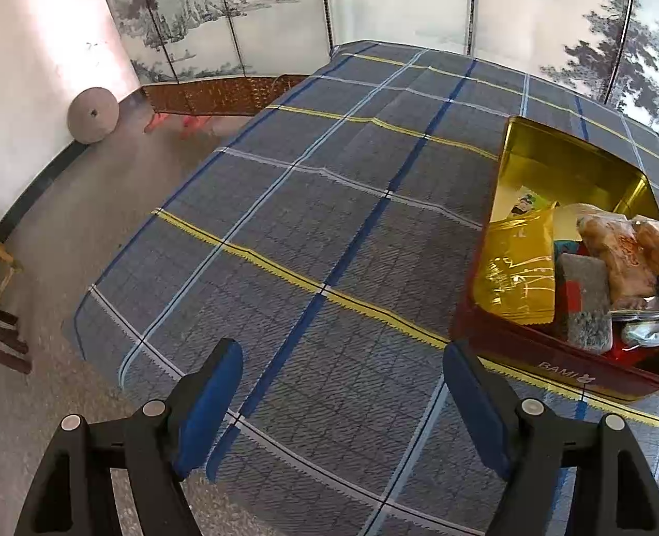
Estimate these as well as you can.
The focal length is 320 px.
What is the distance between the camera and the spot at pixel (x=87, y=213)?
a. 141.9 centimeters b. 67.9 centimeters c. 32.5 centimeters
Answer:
a.
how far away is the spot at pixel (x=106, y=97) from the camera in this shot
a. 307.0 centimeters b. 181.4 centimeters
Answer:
b.
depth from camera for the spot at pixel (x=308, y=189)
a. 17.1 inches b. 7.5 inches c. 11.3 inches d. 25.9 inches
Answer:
c.
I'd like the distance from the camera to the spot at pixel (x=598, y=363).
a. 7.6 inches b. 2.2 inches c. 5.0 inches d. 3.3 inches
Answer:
c.
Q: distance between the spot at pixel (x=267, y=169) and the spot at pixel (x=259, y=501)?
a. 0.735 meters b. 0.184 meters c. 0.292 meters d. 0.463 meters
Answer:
c.
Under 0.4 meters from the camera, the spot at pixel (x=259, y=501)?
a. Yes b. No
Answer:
a.
